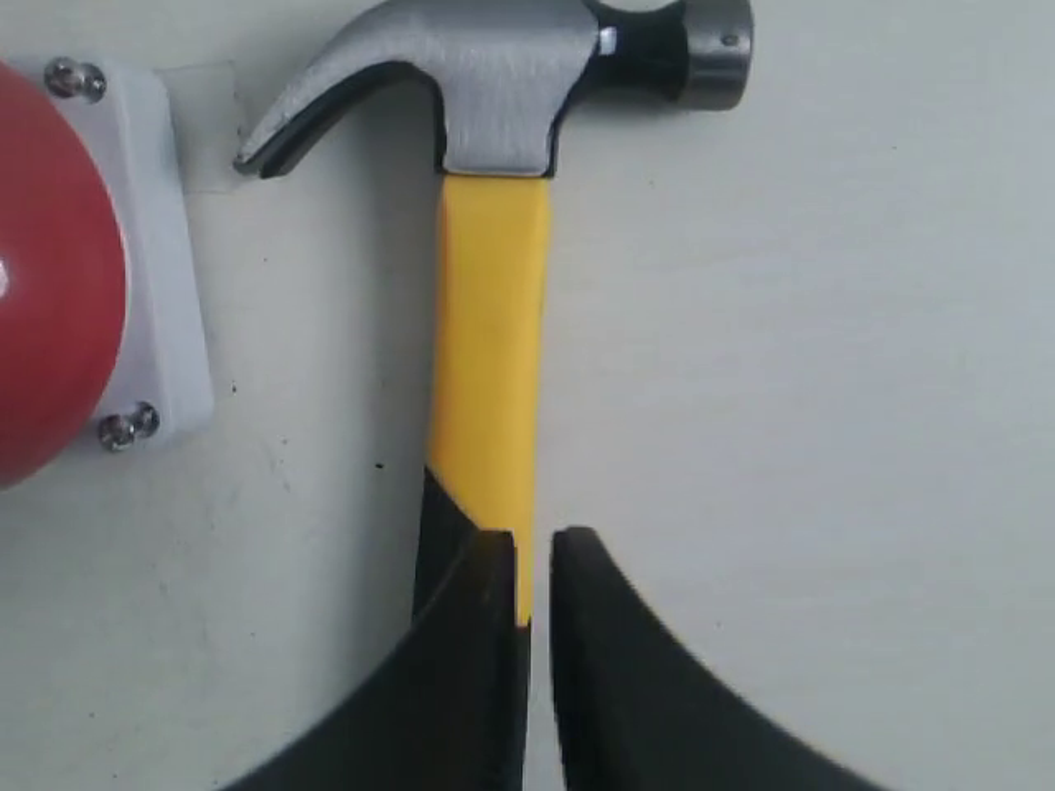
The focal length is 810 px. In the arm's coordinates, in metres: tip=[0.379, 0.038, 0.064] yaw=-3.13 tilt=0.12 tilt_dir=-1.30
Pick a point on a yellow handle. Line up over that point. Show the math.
Yellow handle: at (490, 330)
Spot straight below the gripper: (537, 443)
Error right in the picture ≈ -0.011 m
Error up in the picture ≈ 0.026 m
Picture right, in the arm's axes = (cos(yaw), sin(yaw)) = (cos(-3.13), sin(-3.13)) = (-1.000, -0.012)
Picture up, in the arm's axes = (-sin(yaw), cos(yaw)) = (0.012, -1.000)
Move = error right × picture right + error up × picture up = -0.011 × (-1.000, -0.012) + 0.026 × (0.012, -1.000) = (0.011, -0.026) m
Goal = tip + move = (0.379, 0.038) + (0.011, -0.026) = (0.390, 0.012) m
Distance to move = √(0.011² + (-0.026)²) = 0.028 m
Lined up before moving (within 0.02 m)? 0.028 ≥ 0.02, so no
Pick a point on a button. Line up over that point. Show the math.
Button: at (50, 297)
Spot straight below the gripper: (537, 443)
Error right in the picture ≈ -0.089 m
Error up in the picture ≈ 0.035 m
Picture right, in the arm's axes = (cos(yaw), sin(yaw)) = (cos(-3.13), sin(-3.13)) = (-1.000, -0.012)
Picture up, in the arm's axes = (-sin(yaw), cos(yaw)) = (0.012, -1.000)
Move = error right × picture right + error up × picture up = -0.089 × (-1.000, -0.012) + 0.035 × (0.012, -1.000) = (0.089, -0.034) m
Goal = tip + move = (0.379, 0.038) + (0.089, -0.034) = (0.468, 0.004) m
Distance to move = √(0.089² + (-0.034)²) = 0.095 m
Lined up before moving (within 0.02 m)? 0.095 ≥ 0.02, so no
